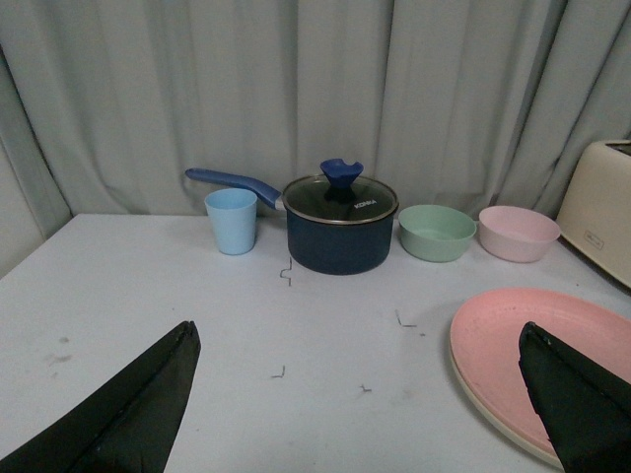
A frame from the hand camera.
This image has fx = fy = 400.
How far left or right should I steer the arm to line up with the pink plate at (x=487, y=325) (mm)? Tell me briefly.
Just about 197 millimetres to the right.
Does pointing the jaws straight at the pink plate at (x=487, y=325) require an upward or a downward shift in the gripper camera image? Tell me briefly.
Down, toward the pink plate at (x=487, y=325).
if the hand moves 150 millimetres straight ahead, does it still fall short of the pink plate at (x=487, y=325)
Yes
